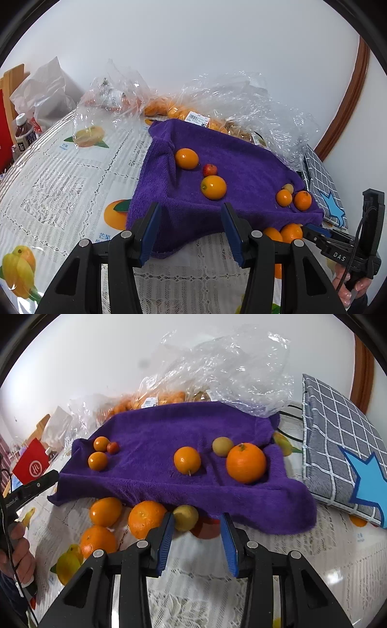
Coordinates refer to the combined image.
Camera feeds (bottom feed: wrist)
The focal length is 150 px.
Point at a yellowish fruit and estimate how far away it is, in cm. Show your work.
Pixel: (186, 518)
Opposite edges: (183, 504), (189, 531)
Span in the image = sqrt((189 - 183)^2 + (531 - 504)^2) = 28 px
Real span: about 2.3 cm
Distance = focal length * real span / span in the image = 150 * 2.3 / 28 = 12.3 cm
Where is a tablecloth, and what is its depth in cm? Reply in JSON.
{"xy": [302, 546], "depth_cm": 10.1}
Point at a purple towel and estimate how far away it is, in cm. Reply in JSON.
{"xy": [169, 430], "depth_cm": 25.9}
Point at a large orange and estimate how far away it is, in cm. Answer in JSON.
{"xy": [246, 462], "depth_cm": 13.6}
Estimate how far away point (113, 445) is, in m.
0.229
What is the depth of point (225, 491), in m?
0.115
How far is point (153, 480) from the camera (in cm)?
17.9
